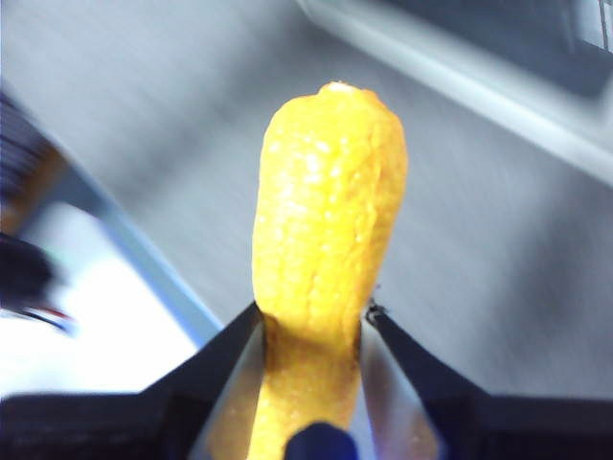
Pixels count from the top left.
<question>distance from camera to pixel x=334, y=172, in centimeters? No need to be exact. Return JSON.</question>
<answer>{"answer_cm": 10}</answer>
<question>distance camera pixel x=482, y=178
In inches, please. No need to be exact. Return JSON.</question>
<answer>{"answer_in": 13}</answer>
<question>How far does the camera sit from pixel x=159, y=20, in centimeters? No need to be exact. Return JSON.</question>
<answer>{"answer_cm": 50}</answer>
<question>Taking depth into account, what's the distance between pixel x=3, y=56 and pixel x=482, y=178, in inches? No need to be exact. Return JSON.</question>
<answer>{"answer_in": 25}</answer>
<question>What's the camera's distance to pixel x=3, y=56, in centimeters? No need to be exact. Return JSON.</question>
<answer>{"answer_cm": 58}</answer>
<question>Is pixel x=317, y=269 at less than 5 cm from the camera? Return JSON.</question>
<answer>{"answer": false}</answer>
